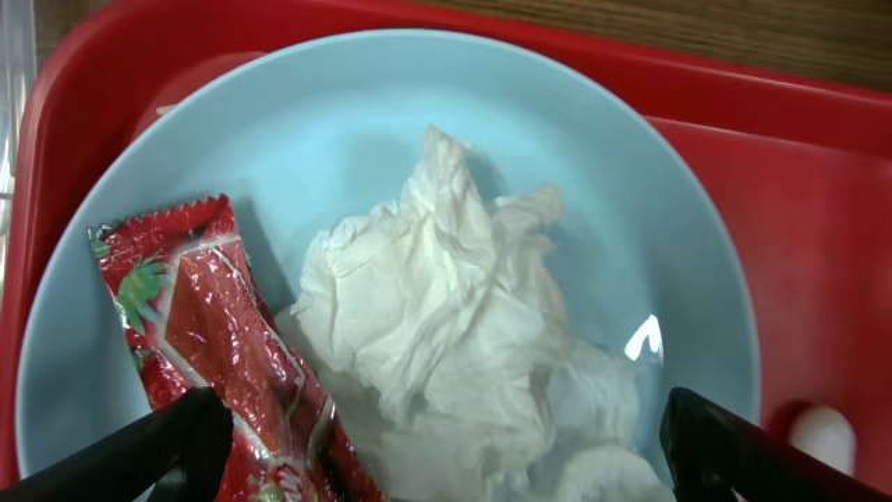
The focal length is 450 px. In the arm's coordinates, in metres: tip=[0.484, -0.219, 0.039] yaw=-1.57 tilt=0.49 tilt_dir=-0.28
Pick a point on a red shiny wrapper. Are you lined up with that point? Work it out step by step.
Red shiny wrapper: at (209, 347)
Going straight down, the gripper lands at: (430, 381)
Error right in the image ≈ -0.056 m
Error up in the image ≈ 0.009 m
Image right, in the arm's axes = (cos(yaw), sin(yaw)) = (cos(-1.57), sin(-1.57)) = (0.001, -1.000)
Image up, in the arm's axes = (-sin(yaw), cos(yaw)) = (1.000, 0.001)
Move = error right × image right + error up × image up = -0.056 × (0.001, -1.000) + 0.009 × (1.000, 0.001) = (0.009, 0.056) m
New position = tip + move = (0.484, -0.219) + (0.009, 0.056) = (0.493, -0.163) m
Distance to move = √(0.009² + 0.056²) = 0.057 m
Lined up (within 0.02 m)? 0.057 ≥ 0.02, so no
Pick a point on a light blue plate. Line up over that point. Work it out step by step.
Light blue plate: at (629, 181)
Going straight down, the gripper lands at: (430, 381)
Error right in the image ≈ 0.057 m
Error up in the image ≈ 0.056 m
Image right, in the arm's axes = (cos(yaw), sin(yaw)) = (cos(-1.57), sin(-1.57)) = (0.001, -1.000)
Image up, in the arm's axes = (-sin(yaw), cos(yaw)) = (1.000, 0.001)
Move = error right × image right + error up × image up = 0.057 × (0.001, -1.000) + 0.056 × (1.000, 0.001) = (0.056, -0.057) m
New position = tip + move = (0.484, -0.219) + (0.056, -0.057) = (0.540, -0.276) m
Distance to move = √(0.056² + (-0.057)²) = 0.080 m
Lined up before the move (within 0.02 m)? 0.080 ≥ 0.02, so no
